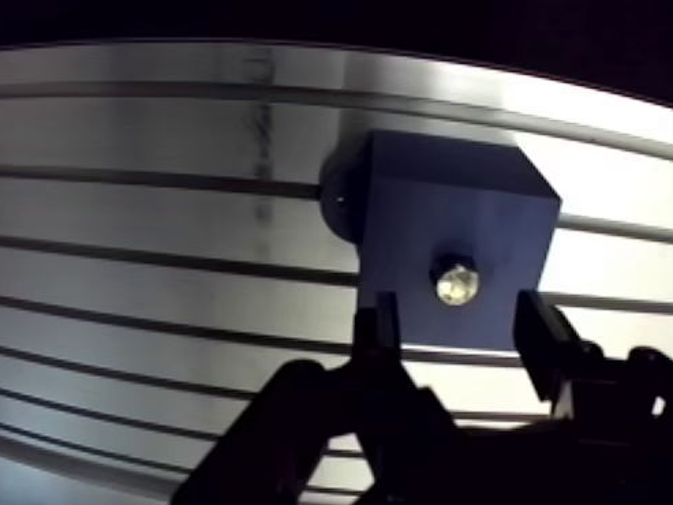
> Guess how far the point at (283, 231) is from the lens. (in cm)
It's 28.1 centimeters away.
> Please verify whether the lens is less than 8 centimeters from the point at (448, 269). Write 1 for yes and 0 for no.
0
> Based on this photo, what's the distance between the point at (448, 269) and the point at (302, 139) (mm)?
105 millimeters or so.
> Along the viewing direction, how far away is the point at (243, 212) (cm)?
Roughly 27.7 centimeters.
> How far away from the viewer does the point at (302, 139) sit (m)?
I'd say 0.256 meters.
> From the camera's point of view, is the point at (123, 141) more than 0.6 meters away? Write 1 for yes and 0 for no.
0
